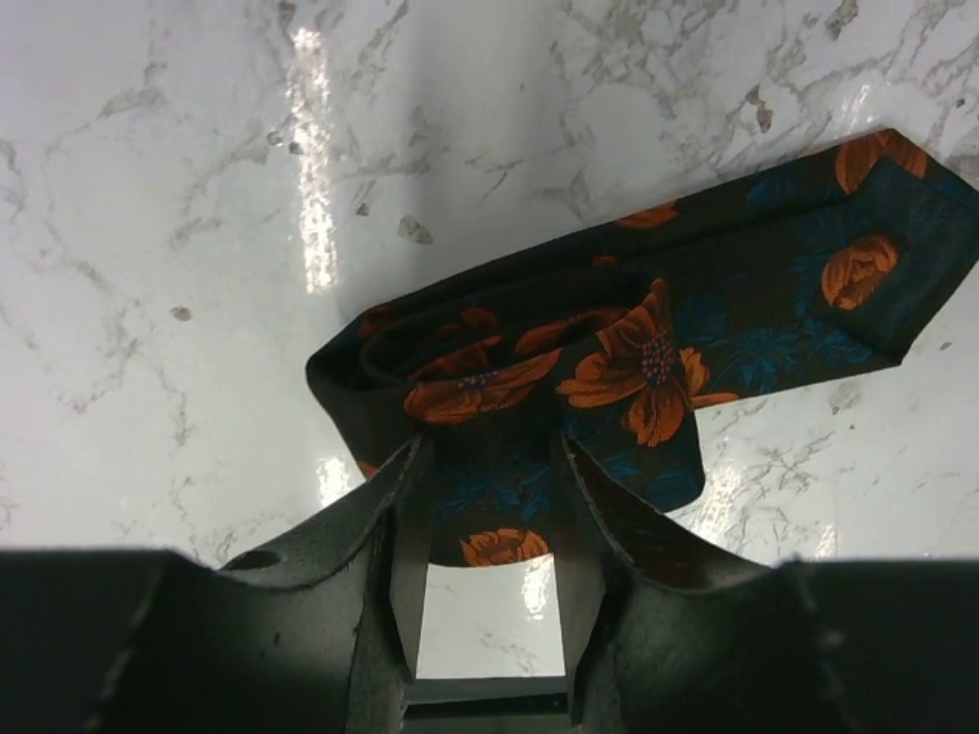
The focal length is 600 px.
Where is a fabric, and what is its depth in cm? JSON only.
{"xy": [797, 274], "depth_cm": 17.4}
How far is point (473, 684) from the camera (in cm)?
29.0
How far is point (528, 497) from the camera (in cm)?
15.4
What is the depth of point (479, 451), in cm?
14.6
